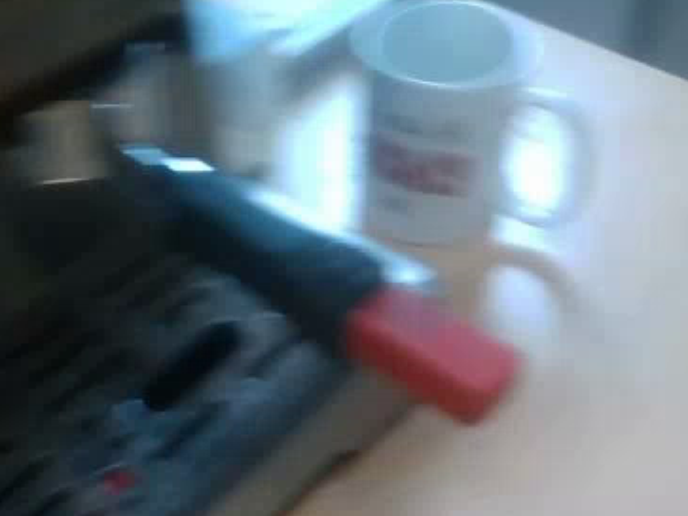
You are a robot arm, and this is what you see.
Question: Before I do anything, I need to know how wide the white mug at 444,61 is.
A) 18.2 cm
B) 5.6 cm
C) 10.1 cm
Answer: C

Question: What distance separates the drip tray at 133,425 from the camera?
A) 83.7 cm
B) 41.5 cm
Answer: B

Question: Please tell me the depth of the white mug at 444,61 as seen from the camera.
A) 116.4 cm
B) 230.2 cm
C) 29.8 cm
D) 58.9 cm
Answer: D

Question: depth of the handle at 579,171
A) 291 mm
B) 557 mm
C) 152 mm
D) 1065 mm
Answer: B

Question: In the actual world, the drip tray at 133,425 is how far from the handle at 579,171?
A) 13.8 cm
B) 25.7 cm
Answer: B

